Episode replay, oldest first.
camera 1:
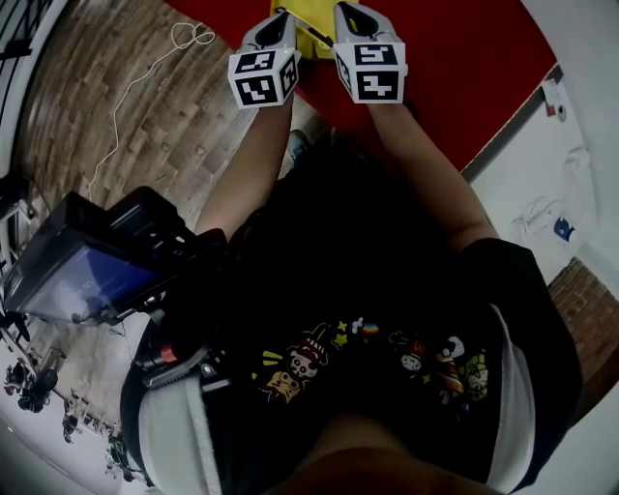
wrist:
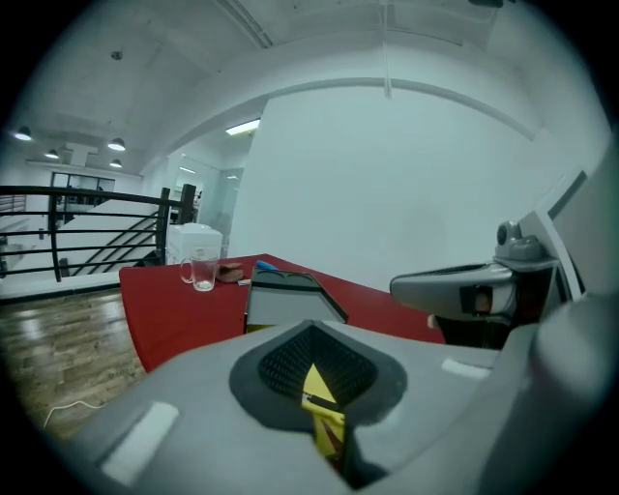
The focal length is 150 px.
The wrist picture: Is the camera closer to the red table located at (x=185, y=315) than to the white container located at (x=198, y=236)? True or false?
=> True.
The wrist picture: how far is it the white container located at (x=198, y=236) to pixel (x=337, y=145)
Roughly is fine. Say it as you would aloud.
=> Eighty-one centimetres.
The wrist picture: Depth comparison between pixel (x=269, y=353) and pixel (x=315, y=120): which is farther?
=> Pixel (x=315, y=120).
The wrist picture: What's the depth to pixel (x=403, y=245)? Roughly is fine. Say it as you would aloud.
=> Fifty-four centimetres.
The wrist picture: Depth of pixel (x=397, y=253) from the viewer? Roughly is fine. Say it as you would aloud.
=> Fifty-five centimetres.
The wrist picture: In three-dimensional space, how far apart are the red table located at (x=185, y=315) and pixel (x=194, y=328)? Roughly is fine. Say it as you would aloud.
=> Four centimetres.
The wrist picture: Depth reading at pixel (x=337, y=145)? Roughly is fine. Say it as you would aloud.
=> Sixty-three centimetres.
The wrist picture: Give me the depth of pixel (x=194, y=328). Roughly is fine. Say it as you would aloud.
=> Nineteen centimetres.
